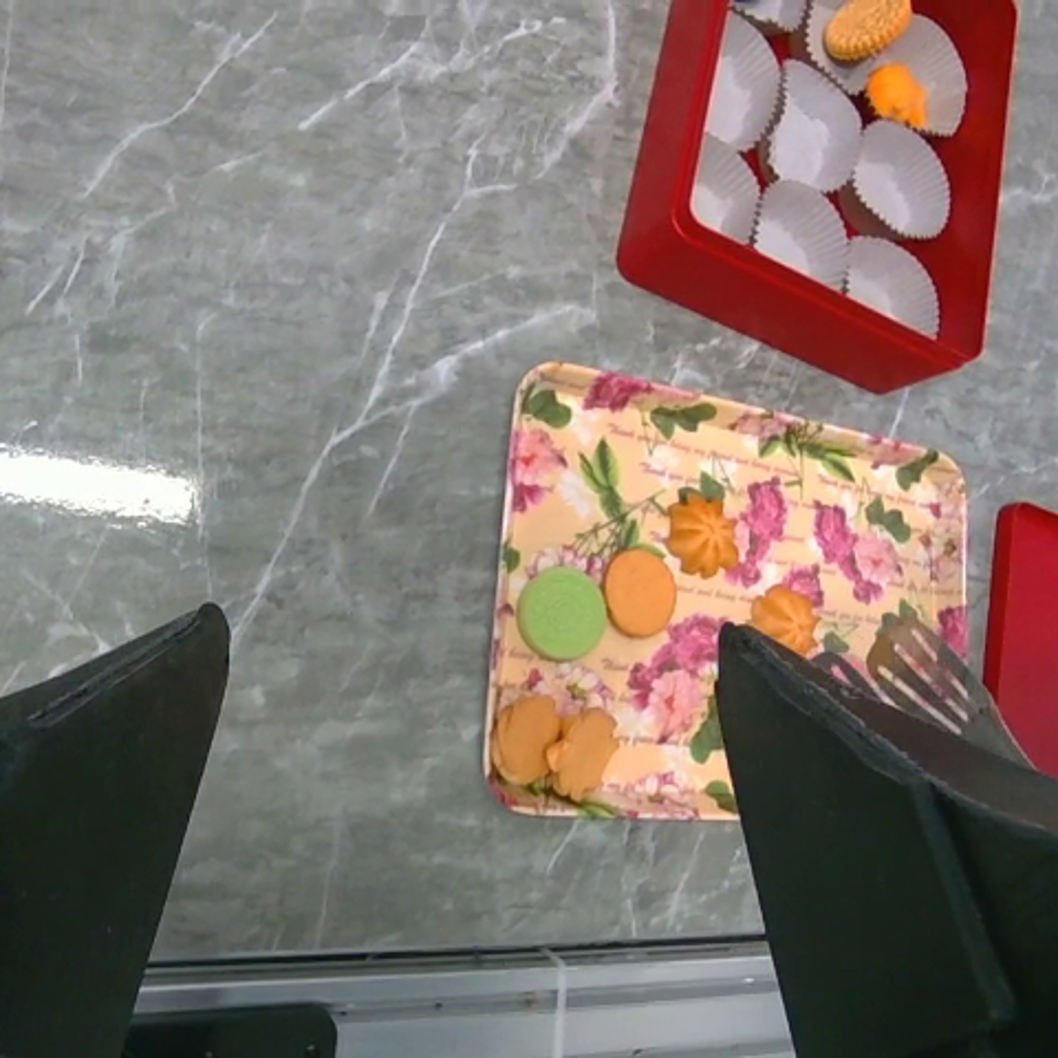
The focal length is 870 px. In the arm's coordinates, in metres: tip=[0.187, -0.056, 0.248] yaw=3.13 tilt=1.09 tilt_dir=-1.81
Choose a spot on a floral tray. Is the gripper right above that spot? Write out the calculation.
Floral tray: pixel (851, 519)
Going straight down, the gripper lands at: (268, 657)
Error right in the picture ≈ 0.321 m
Error up in the picture ≈ 0.085 m
Picture right, in the arm's axes = (cos(yaw), sin(yaw)) = (cos(3.13), sin(3.13)) = (-1.000, 0.012)
Picture up, in the arm's axes = (-sin(yaw), cos(yaw)) = (-0.012, -1.000)
Move = error right · picture right + error up · picture up = 0.321 · (-1.000, 0.012) + 0.085 · (-0.012, -1.000) = (-0.322, -0.081) m
New position = tip + move = (0.187, -0.056) + (-0.322, -0.081) = (-0.135, -0.137) m
Length of the move = √((-0.322)² + (-0.081)²) = 0.332 m
Lined up (within 0.02 m)? 0.332 ≥ 0.02, so no
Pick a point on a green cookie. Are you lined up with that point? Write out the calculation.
Green cookie: pixel (563, 605)
Going straight down, the gripper lands at: (268, 657)
Error right in the picture ≈ 0.134 m
Error up in the picture ≈ 0.028 m
Picture right, in the arm's axes = (cos(yaw), sin(yaw)) = (cos(3.13), sin(3.13)) = (-1.000, 0.012)
Picture up, in the arm's axes = (-sin(yaw), cos(yaw)) = (-0.012, -1.000)
Move = error right · picture right + error up · picture up = 0.134 · (-1.000, 0.012) + 0.028 · (-0.012, -1.000) = (-0.134, -0.026) m
New position = tip + move = (0.187, -0.056) + (-0.134, -0.026) = (0.053, -0.082) m
Length of the move = √((-0.134)² + (-0.026)²) = 0.136 m
Lined up (within 0.02 m)? 0.136 ≥ 0.02, so no
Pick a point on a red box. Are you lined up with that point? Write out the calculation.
Red box: pixel (675, 258)
Going straight down, the gripper lands at: (268, 657)
Error right in the picture ≈ 0.178 m
Error up in the picture ≈ 0.197 m
Picture right, in the arm's axes = (cos(yaw), sin(yaw)) = (cos(3.13), sin(3.13)) = (-1.000, 0.012)
Picture up, in the arm's axes = (-sin(yaw), cos(yaw)) = (-0.012, -1.000)
Move = error right · picture right + error up · picture up = 0.178 · (-1.000, 0.012) + 0.197 · (-0.012, -1.000) = (-0.180, -0.195) m
New position = tip + move = (0.187, -0.056) + (-0.180, -0.195) = (0.007, -0.251) m
Length of the move = √((-0.180)² + (-0.195)²) = 0.265 m
Lined up (within 0.02 m)? 0.265 ≥ 0.02, so no
